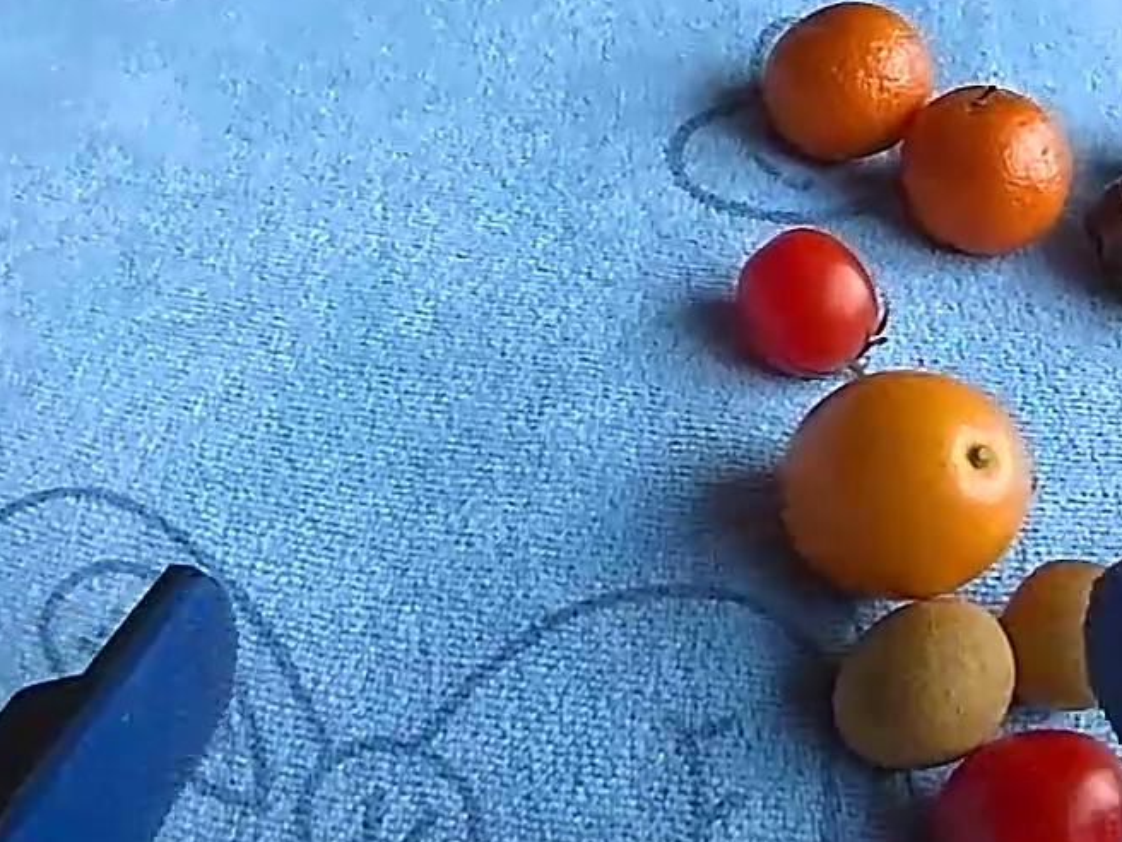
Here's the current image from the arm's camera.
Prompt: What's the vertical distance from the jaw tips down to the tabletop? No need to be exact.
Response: 4cm

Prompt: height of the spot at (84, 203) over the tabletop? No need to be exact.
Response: 0cm

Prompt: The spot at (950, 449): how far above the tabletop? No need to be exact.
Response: 4cm

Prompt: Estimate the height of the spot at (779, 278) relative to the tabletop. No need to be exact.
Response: 2cm

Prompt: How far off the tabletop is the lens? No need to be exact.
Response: 16cm

